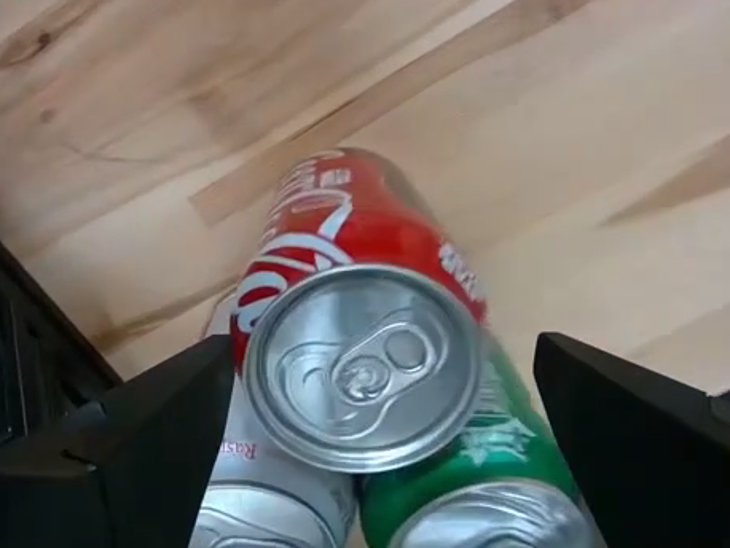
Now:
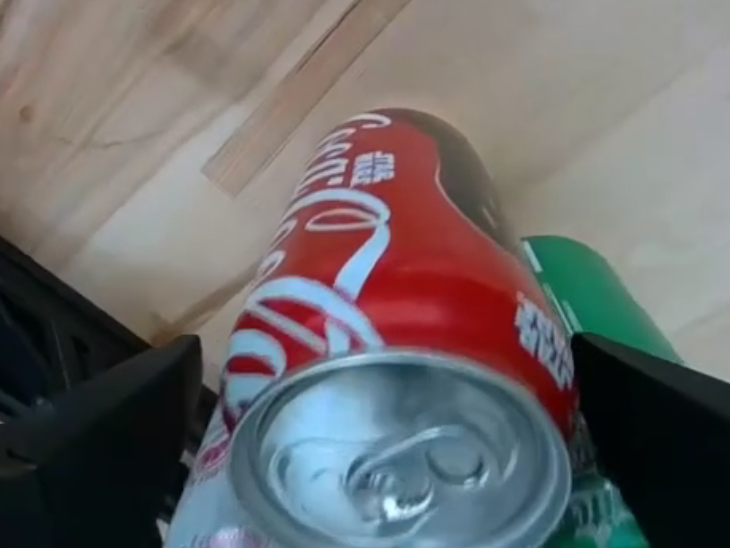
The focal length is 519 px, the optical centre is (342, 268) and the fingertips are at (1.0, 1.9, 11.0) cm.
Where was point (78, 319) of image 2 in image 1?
[34, 306]
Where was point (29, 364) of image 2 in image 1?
out of view
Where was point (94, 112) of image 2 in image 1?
[110, 130]
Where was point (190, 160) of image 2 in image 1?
[181, 189]
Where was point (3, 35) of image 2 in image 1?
[50, 51]
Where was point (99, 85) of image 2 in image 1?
[122, 110]
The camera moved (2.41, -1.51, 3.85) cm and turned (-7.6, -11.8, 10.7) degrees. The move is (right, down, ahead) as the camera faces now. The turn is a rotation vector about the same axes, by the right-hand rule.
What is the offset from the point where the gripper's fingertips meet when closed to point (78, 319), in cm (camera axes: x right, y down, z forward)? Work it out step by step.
Same point in image 1: (34, 306)
Lens distortion: small
With the camera's turn undone = (34, 306) rotated by (7.6, 11.8, -10.7) degrees = (170, 279)
Shift in x = 170 - 78 = 92 px
Pixels from centre = 170 - 342 = -172 px
Depth = (focal length × move right - pixels from centre × move ahead) / shift = (519 × 2.41 - (-172) × 3.85) / 92 = (1250.79 - (-662.2)) / 92 = 1912.99 / 92 = 20.8 cm
Right of the camera = (x - centre x) × depth / focal length = (78 - 342) × 20.8 / 519 = -10.6 cm
Down from the camera = (y - centre y) × depth / focal length = (319 - 268) × 20.8 / 519 = 2.0 cm
From the fingertips = (right, down, depth) - fingertips = (-10.6, 2.0, 20.8) - (1.0, 1.9, 11.0) = (-11.6, 0.1, 9.8) cm
Between the fingers? no
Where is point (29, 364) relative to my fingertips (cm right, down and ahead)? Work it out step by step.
Same point in image 1: out of view, so can't triangulate
Depth by eye ≈ 19.2 cm
Right of the camera = (x - centre x) × depth / focal length = (29 - 342) × 19.2 / 519 = -11.6 cm
Down from the camera = (y - centre y) × depth / focal length = (364 - 268) × 19.2 / 519 = 3.6 cm
From the fingertips = (right, down, depth) - fingertips = (-11.6, 3.6, 19.2) - (1.0, 1.9, 11.0) = (-12.6, 1.7, 8.2) cm
Between the fingers? no
